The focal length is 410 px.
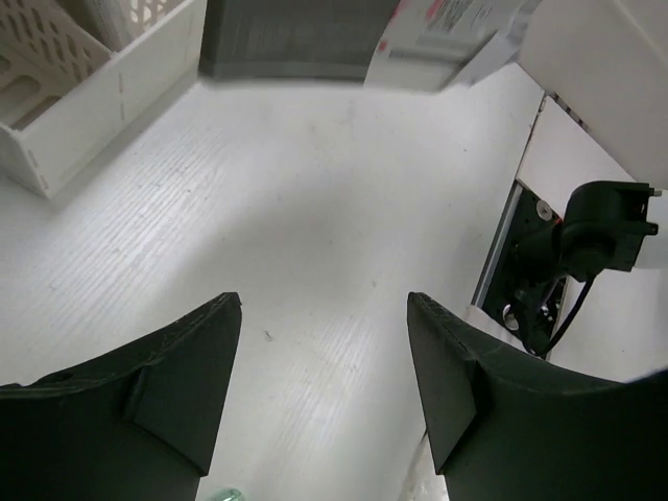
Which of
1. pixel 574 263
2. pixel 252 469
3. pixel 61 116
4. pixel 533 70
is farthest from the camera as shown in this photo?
pixel 533 70

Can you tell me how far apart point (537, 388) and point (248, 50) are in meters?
0.184

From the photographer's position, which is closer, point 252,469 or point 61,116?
point 61,116

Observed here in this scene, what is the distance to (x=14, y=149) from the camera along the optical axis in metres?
0.242

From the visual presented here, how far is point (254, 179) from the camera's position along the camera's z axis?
381 mm

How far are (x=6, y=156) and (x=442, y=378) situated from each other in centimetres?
30.0

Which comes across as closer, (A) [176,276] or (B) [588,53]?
(A) [176,276]

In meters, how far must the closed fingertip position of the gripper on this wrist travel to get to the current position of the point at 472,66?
0.187

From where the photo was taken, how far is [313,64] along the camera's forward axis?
208 millimetres

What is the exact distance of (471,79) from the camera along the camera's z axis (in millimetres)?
261

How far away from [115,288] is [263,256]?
0.396 feet

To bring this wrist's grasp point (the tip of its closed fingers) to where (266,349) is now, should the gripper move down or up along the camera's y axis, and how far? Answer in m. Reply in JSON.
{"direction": "down", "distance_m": 0.063}

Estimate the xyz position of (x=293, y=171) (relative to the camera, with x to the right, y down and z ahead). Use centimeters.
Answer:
(-4.2, -8.3, 40.2)

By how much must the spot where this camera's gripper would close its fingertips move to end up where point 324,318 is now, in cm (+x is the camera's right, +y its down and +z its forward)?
(-0.6, 4.1, 22.7)

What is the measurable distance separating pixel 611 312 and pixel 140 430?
646 millimetres

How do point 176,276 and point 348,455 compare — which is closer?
point 176,276

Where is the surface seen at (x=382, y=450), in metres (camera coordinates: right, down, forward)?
(0.041, 0.176, 0.368)

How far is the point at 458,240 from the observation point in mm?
474

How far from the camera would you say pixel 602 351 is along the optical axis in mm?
536

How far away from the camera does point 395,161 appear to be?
1.517ft

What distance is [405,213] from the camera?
45.0 centimetres

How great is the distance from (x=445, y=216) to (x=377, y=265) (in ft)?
0.381

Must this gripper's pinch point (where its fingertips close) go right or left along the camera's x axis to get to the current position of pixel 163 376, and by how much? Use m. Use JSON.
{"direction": "left", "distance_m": 0.031}

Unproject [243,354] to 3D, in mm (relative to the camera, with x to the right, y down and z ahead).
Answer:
(-77, 81, 338)

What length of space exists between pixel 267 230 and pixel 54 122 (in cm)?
17.8

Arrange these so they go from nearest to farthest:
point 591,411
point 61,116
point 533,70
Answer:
point 591,411 < point 61,116 < point 533,70

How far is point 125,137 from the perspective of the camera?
0.340 meters
